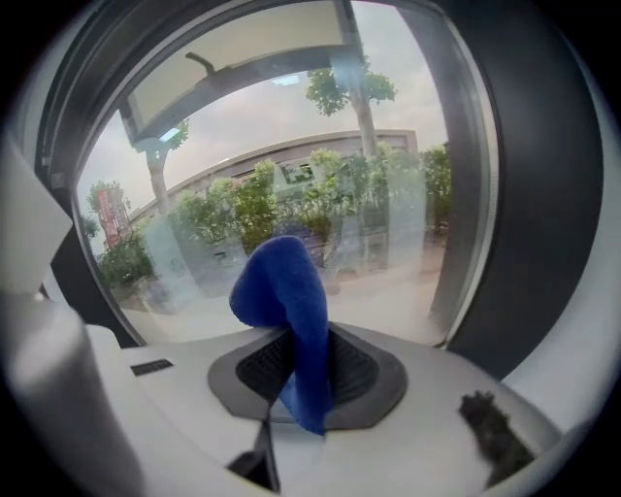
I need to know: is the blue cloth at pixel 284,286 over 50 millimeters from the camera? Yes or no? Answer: Yes.
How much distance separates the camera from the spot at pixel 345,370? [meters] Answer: About 0.070 meters.
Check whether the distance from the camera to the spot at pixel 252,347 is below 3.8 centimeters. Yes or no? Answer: No.
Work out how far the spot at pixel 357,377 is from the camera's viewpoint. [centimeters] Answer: About 6.1 centimeters.
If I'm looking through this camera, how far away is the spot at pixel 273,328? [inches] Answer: About 3.5 inches.
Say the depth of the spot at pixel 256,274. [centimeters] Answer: About 9.9 centimeters.
